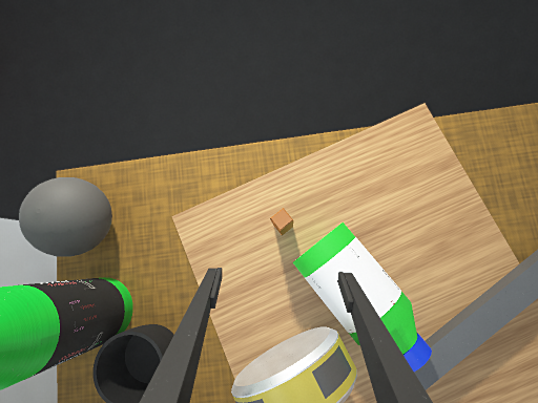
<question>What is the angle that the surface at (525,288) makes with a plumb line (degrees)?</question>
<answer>90</answer>
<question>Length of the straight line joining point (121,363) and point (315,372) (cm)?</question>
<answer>17.4</answer>
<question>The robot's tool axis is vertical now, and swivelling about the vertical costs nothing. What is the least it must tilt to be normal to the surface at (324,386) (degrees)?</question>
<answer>28</answer>
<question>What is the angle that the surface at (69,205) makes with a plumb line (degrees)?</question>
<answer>53</answer>
